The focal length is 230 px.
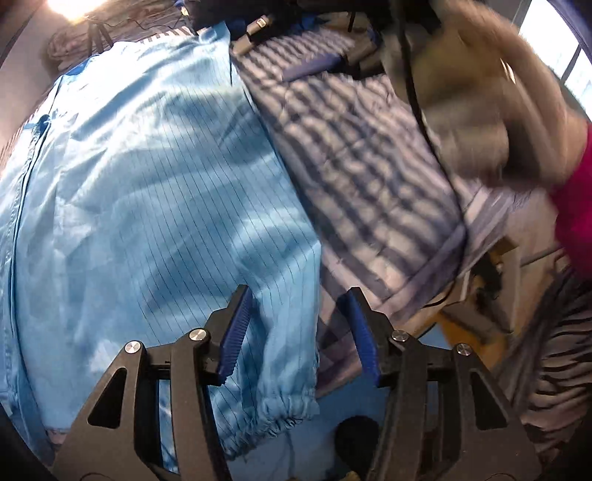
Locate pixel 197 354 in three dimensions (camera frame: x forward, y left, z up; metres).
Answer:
(0.066, 0.034, -0.040)

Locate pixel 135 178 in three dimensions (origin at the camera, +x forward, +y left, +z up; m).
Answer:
(0.137, 0.120, 0.044)

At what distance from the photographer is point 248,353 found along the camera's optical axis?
0.344 ft

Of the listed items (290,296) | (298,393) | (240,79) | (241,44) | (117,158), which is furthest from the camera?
(241,44)

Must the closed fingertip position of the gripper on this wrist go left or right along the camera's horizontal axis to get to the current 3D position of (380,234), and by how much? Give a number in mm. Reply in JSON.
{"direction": "right", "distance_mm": 57}

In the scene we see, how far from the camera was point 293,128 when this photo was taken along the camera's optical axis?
0.177 m

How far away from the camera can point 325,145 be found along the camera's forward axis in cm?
17.3

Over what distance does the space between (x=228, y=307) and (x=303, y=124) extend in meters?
0.158

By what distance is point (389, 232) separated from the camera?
0.145 m

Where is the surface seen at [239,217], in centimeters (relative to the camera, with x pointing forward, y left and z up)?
(13.2, 3.3, 1.2)

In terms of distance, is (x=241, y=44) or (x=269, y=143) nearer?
(x=269, y=143)

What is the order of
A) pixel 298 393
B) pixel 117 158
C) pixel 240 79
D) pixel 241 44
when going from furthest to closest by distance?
pixel 241 44, pixel 240 79, pixel 117 158, pixel 298 393

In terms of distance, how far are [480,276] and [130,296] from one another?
0.696 m

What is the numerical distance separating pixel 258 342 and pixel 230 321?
0.094ft

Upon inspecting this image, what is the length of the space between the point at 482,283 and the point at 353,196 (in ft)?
1.861

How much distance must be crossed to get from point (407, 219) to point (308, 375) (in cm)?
12.1

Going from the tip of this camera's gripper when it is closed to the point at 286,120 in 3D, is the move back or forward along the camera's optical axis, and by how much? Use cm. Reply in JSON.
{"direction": "forward", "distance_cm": 5.1}

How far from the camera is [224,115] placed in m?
0.164

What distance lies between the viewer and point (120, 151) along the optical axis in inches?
5.69

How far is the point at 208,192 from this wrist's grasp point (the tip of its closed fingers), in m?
0.084

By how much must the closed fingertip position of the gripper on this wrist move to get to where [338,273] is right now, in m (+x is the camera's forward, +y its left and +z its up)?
(0.002, -0.026, 0.013)

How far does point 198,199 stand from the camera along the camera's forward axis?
0.133m

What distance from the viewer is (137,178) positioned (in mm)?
137

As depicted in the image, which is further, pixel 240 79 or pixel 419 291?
pixel 240 79

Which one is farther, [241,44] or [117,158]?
[241,44]

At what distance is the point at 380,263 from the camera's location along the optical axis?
5.36 inches

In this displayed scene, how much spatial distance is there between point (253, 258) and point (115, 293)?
9.9 cm
